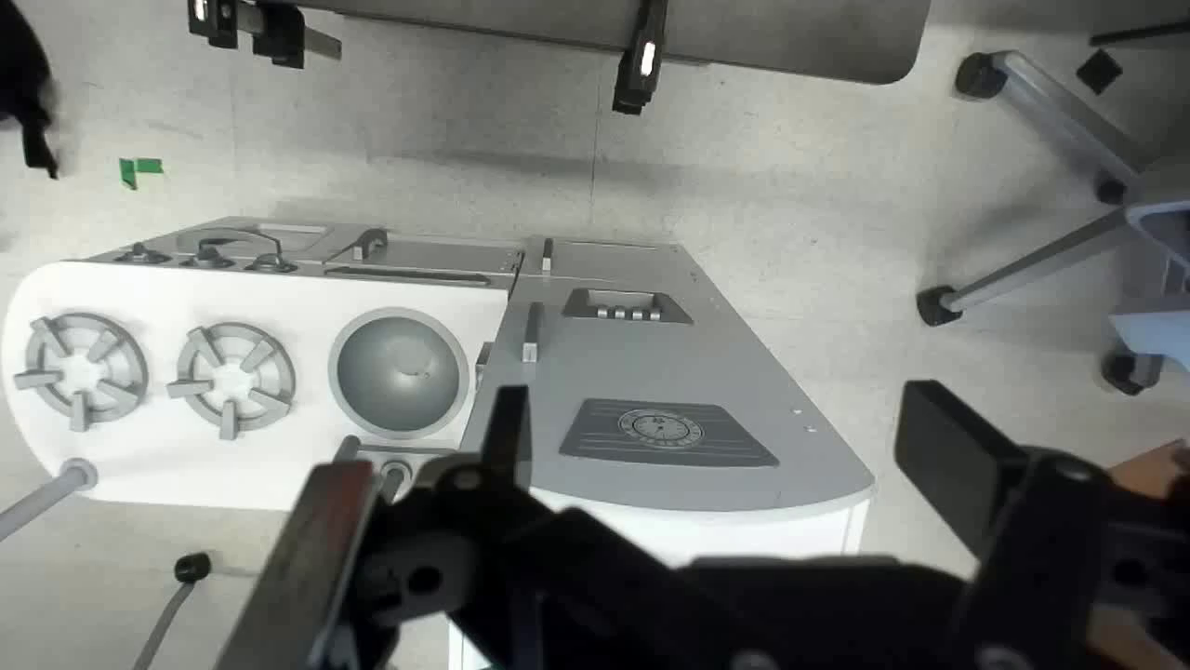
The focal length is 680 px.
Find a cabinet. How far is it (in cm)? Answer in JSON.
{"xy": [670, 363], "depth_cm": 53.8}
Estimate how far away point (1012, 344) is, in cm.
132.1
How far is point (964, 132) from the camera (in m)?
1.206
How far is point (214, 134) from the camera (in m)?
1.194
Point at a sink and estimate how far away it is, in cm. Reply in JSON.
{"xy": [403, 376], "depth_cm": 81.2}
